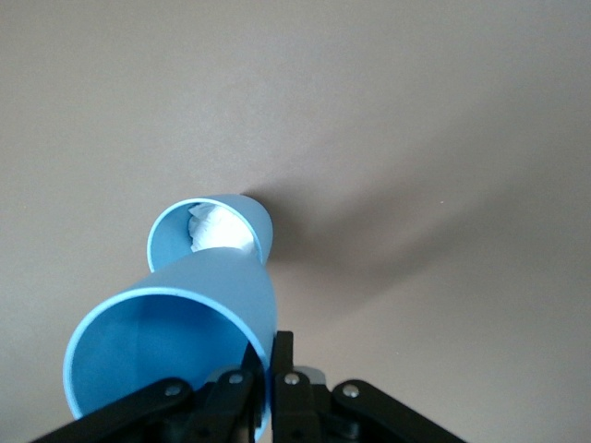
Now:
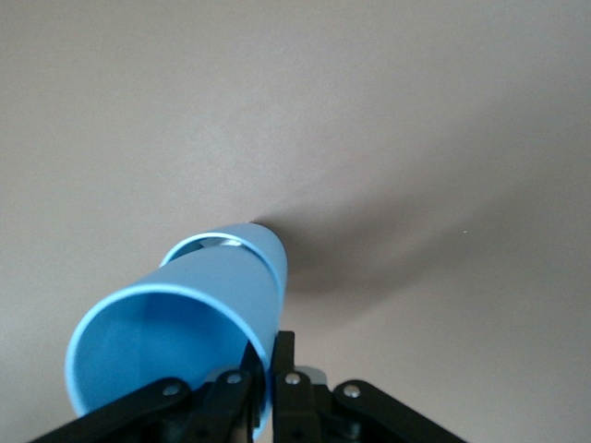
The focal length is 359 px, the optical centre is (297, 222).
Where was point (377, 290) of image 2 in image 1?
[360, 258]
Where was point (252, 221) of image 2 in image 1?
[242, 194]
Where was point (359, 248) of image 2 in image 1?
[343, 219]
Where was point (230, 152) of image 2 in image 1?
[219, 128]
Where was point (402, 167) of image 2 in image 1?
[382, 141]
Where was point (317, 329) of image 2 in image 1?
[304, 296]
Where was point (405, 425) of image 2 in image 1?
on the gripper
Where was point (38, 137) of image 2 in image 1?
[33, 114]
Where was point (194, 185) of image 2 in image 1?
[185, 160]
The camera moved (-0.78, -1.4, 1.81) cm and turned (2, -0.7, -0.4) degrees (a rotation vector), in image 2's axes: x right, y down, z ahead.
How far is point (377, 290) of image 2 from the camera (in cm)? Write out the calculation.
Match in image 1: (360, 258)
Lens distortion: small
With the camera's turn undone = (360, 258) rotated by (-2, 0.7, 0.4) degrees = (365, 271)
Disparity in y = 271 - 290 = -19 px
Pixels from centre = 271 - 222 = 49 px
Depth = (focal length * move down - pixels from centre * move ahead) / disparity = (359 * (-1.4) - 49 * 1.81) / (-19) = (-502.6 - 88.69) / (-19) = -591.29 / (-19) = 31.1 cm
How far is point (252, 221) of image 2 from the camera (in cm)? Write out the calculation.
Match in image 1: (242, 194)
Lens distortion: small
With the camera's turn undone = (242, 194) rotated by (-2, 0.7, 0.4) degrees = (247, 206)
Disparity in y = 206 - 221 = -15 px
Pixels from centre = 206 - 222 = -16 px
Depth = (focal length * move down - pixels from centre * move ahead) / disparity = (359 * (-1.4) - (-16) * 1.81) / (-15) = (-502.6 - (-28.96)) / (-15) = -473.64 / (-15) = 31.6 cm
